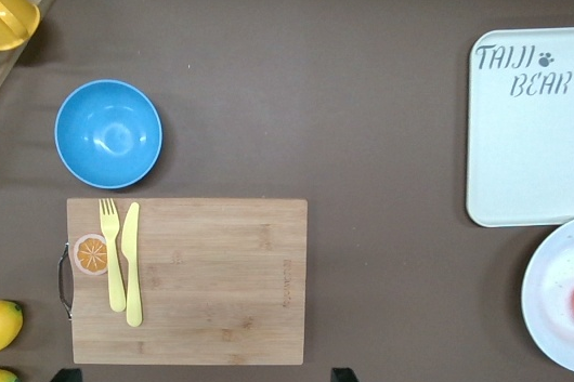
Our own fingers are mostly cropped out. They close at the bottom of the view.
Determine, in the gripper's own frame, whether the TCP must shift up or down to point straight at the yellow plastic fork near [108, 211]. up
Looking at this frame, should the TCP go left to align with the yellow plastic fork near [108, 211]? yes
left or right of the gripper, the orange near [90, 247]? left
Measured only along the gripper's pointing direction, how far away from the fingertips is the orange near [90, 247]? 409 millimetres
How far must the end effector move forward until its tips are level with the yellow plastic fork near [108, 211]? 408 millimetres
